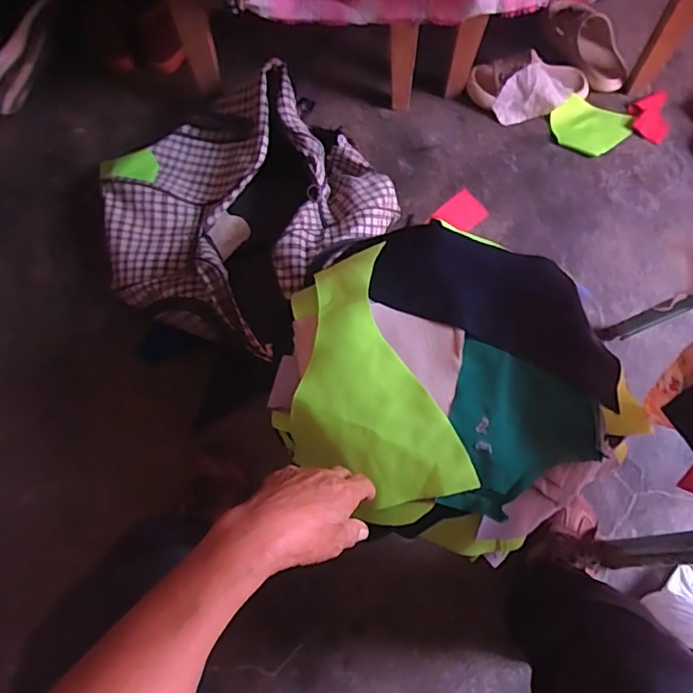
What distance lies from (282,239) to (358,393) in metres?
0.352

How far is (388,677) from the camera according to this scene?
2.315 ft

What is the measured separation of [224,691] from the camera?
69.6 centimetres

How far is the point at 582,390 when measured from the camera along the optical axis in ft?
1.667

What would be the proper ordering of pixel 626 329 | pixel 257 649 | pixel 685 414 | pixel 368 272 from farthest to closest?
pixel 626 329 → pixel 257 649 → pixel 368 272 → pixel 685 414

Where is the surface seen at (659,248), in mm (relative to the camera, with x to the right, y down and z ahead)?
(521, -163, 881)

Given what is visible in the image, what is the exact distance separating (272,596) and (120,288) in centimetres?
48.7

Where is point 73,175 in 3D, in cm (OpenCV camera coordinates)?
(-44.3, -27.7, 85.7)

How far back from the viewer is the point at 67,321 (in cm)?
77.0

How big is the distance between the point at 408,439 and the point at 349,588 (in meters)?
0.345

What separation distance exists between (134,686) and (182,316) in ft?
1.710

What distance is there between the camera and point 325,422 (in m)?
0.505

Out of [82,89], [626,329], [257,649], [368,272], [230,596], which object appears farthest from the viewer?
[82,89]

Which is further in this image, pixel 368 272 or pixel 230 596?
pixel 368 272

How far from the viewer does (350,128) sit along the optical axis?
92.1cm

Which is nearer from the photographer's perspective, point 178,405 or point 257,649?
point 257,649

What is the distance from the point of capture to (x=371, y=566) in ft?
2.397

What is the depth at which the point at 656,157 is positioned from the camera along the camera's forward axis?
3.054 feet

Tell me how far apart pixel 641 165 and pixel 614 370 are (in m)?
0.581

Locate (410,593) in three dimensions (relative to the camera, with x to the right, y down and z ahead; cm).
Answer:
(8.9, 34.0, 73.0)

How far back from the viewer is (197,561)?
1.116 ft

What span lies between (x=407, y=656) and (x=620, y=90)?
1.009 metres

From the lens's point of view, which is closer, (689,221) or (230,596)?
(230,596)
